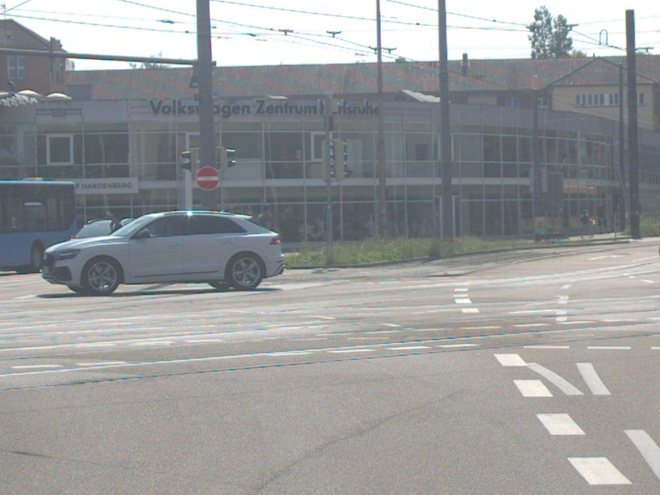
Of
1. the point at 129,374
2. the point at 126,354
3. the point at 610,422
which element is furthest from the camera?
the point at 126,354

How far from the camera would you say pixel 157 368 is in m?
21.8

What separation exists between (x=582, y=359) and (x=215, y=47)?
34.5m

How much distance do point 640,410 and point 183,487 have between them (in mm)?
5887

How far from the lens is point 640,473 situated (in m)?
13.7

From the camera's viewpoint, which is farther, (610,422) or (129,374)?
(129,374)

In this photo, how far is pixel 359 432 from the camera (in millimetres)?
16055

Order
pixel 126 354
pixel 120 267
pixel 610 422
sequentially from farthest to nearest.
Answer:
pixel 120 267
pixel 126 354
pixel 610 422

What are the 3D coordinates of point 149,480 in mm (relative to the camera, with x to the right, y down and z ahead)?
(-1069, 1370, 13220)

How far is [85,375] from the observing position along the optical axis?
68.5 ft

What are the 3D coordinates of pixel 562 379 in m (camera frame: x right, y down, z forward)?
(2.12, 1.19, 20.30)

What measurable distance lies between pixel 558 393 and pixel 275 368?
132 inches

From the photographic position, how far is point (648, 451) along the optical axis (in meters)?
14.9

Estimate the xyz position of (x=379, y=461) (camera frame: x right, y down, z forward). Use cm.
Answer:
(32, 136, 1432)

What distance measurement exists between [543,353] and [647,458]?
8804mm

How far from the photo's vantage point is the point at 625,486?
12927mm

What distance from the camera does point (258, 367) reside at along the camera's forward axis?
71.0 ft

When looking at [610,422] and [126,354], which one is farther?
[126,354]

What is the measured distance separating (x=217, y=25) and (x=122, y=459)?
42.2m

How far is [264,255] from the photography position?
45.9 metres

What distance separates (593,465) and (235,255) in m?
31.8

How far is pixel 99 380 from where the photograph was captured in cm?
2019
